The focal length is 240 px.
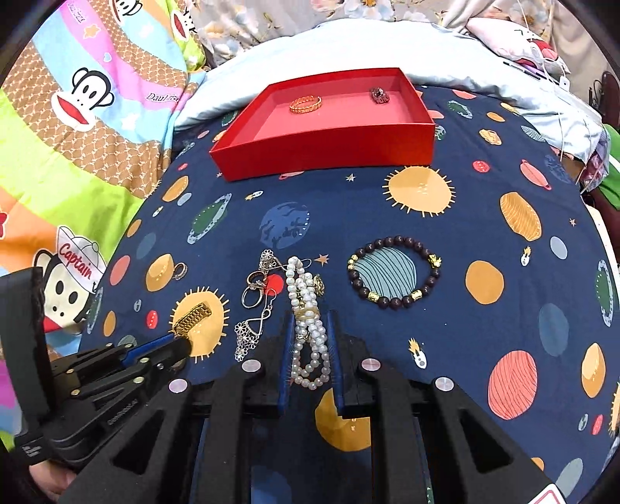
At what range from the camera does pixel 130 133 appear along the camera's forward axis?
0.41 metres

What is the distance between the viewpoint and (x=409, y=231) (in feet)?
0.60

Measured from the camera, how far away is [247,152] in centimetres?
23.5

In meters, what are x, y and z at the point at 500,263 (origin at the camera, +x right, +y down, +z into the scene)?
(0.151, 0.002, 0.148)

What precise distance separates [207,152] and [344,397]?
0.42 metres

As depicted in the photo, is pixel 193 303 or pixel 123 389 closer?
pixel 123 389

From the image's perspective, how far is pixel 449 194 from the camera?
0.19 meters

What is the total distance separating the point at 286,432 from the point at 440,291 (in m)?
0.14

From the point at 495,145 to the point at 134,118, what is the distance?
0.76 metres

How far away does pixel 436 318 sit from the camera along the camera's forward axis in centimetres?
14.5

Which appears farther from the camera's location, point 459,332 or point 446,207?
point 446,207

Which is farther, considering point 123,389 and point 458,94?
point 458,94

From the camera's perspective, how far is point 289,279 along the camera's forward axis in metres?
0.14

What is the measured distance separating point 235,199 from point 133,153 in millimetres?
392

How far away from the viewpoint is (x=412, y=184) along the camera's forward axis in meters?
0.21

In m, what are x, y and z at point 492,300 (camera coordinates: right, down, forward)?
(0.132, 0.029, 0.137)

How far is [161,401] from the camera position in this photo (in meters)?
0.06
